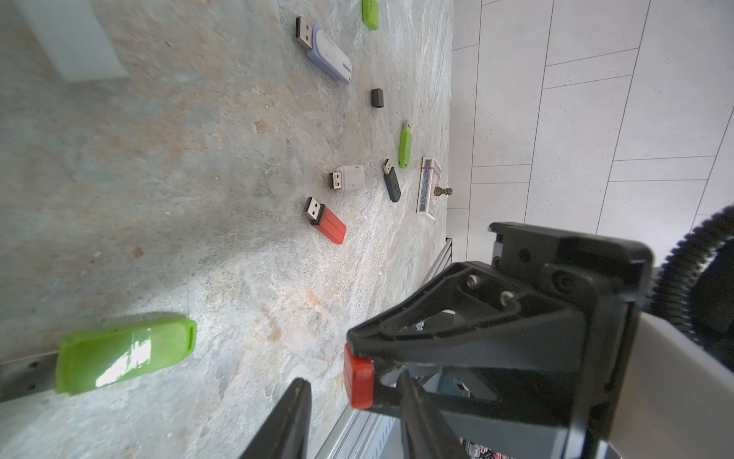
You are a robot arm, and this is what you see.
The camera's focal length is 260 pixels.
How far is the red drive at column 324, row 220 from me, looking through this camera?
Approximately 193 mm.

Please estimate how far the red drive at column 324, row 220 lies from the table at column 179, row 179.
Approximately 98 mm.

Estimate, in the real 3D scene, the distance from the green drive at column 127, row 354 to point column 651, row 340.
Approximately 189 mm.

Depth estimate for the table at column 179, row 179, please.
Approximately 111 mm.

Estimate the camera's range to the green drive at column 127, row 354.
Approximately 94 mm.

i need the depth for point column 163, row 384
Approximately 114 mm.

